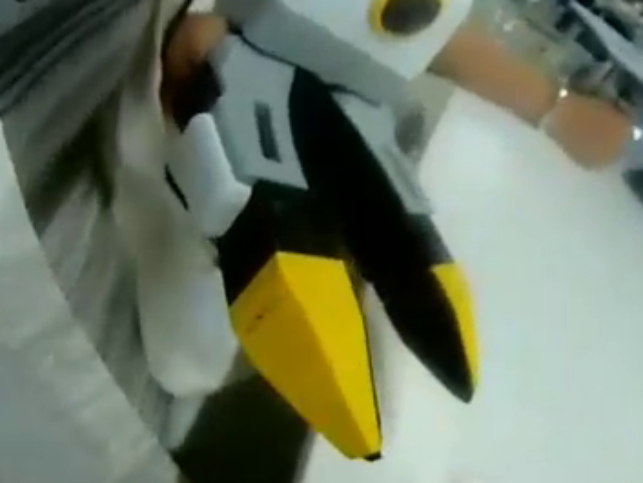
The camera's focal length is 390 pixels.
Operator: How far apart are the point at column 206, row 75 and the point at column 569, row 150 in real space, point to point, in cm?
Robot: 39.4
Operator: I'd like to know which is nearer the camera: the point at column 538, row 183 or the point at column 314, row 352.
Robot: point at column 314, row 352
Operator: From where the camera is, is the point at column 565, row 170 the more distant one compared to the point at column 206, row 75? True or false?
Robot: True
Operator: Looking at this photo, what's the depth of the point at column 612, row 421, in cm?
Robot: 16.9
Operator: From the camera's viewpoint, is the point at column 638, row 443 closer in than the point at column 569, row 150? True or false?
Robot: True
Operator: Report the point-to-point distance between the point at column 538, row 183 and the point at column 314, row 352. [cm]
Robot: 29.1
Operator: What distance is there between the point at column 638, row 443 and the point at column 612, row 421, in cm?
Robot: 3.5
